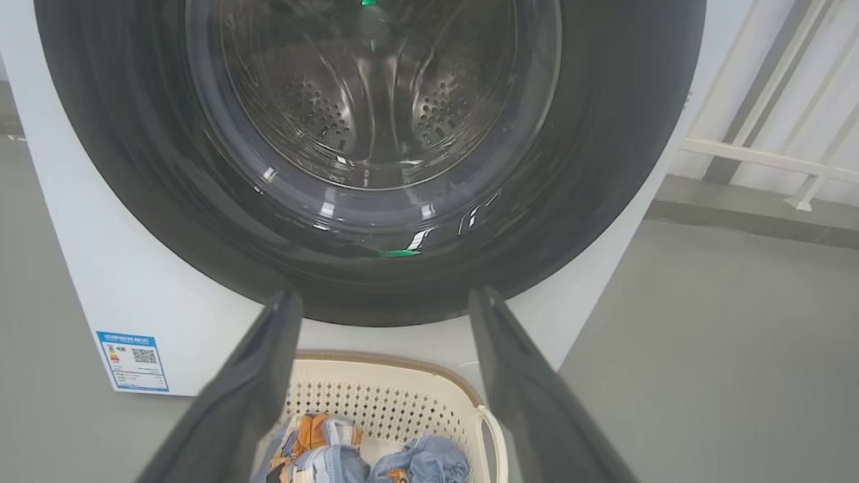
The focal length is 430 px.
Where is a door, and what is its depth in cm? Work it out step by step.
Location: (605, 140)
Opposite edges: (72, 124), (675, 124)
Size in the image = 675 − 72 = 603 px
Actual size ≈ 46.1 cm
Depth = focal length × actual size / size in the image = 430 × 46.1 / 603 = 32.9 cm
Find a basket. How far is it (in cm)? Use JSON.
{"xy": [398, 389], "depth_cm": 51.9}
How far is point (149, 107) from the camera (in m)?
0.325
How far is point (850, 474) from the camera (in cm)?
59.7
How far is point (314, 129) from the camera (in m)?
0.405
